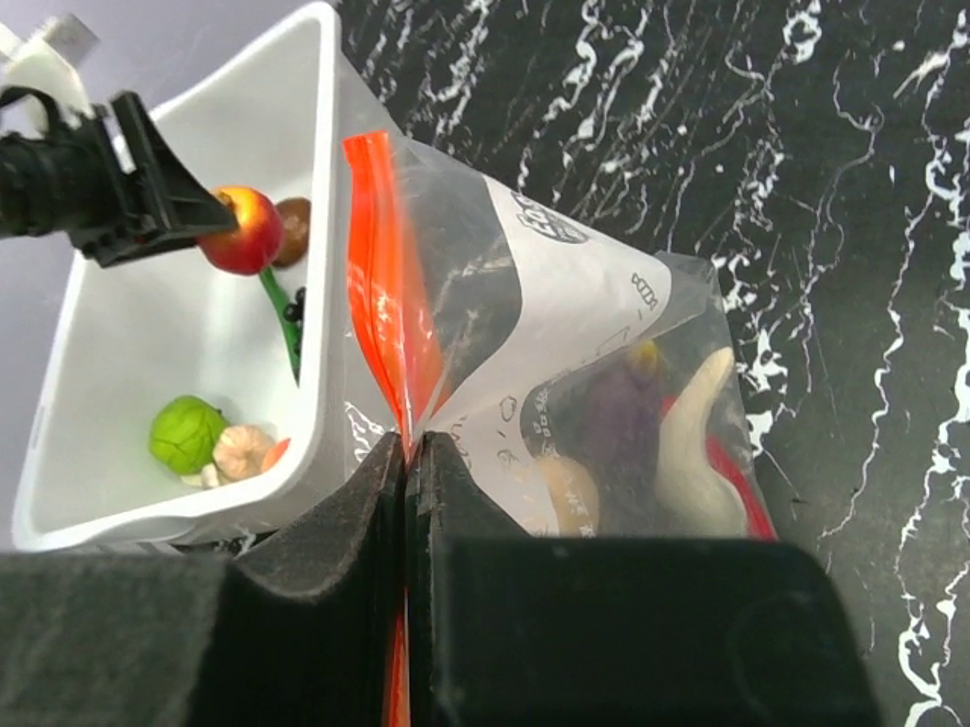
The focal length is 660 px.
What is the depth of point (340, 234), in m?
0.448
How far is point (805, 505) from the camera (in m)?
0.350
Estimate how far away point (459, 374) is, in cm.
13.5
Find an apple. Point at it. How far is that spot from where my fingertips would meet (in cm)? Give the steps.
Where the fingertips would meet: at (409, 446), depth ≈ 14.9 cm
Apple: at (243, 250), depth ≈ 54.7 cm
Ahead = object depth − fingertip depth = 54.7 − 14.9 = 39.8 cm
Right of the fingertips ≈ -16.1 cm
Down from the fingertips ≈ -11.7 cm
Total distance = √(ahead² + right² + down²) = √(39.8² + (-16.1)² + (-11.7)²) = 44.5 cm
